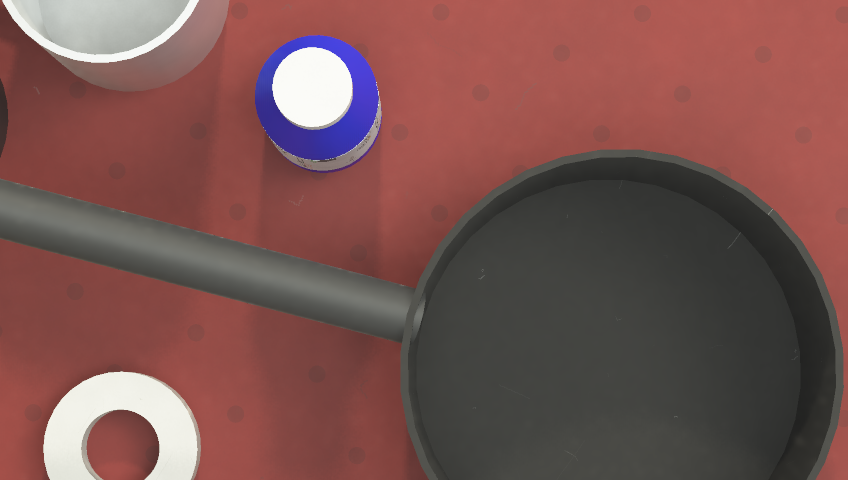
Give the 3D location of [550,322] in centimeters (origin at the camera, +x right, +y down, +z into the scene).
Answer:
(5.2, 3.4, 124.4)

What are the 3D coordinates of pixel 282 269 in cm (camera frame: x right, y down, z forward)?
(-5.4, 1.1, 114.6)

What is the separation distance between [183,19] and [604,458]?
10.22 inches

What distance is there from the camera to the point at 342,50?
45.70 inches

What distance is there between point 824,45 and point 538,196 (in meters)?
0.135

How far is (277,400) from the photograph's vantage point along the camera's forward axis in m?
1.247

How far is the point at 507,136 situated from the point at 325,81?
0.460ft

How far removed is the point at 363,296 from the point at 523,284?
114 mm

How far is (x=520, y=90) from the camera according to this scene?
49.30 inches

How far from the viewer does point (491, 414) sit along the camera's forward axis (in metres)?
1.242

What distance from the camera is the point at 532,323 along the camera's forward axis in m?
1.244

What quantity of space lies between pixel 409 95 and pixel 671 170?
130mm

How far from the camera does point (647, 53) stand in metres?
1.253

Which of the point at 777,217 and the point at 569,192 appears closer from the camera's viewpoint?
the point at 777,217

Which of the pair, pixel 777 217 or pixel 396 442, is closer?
pixel 777 217

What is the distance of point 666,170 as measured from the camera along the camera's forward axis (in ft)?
3.887

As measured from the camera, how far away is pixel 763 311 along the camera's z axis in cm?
124.3

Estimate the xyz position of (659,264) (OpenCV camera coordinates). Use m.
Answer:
(0.097, 0.010, 1.245)

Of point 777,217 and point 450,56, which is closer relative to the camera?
point 777,217

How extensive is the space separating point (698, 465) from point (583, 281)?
89 millimetres

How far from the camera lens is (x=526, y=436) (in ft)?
4.073
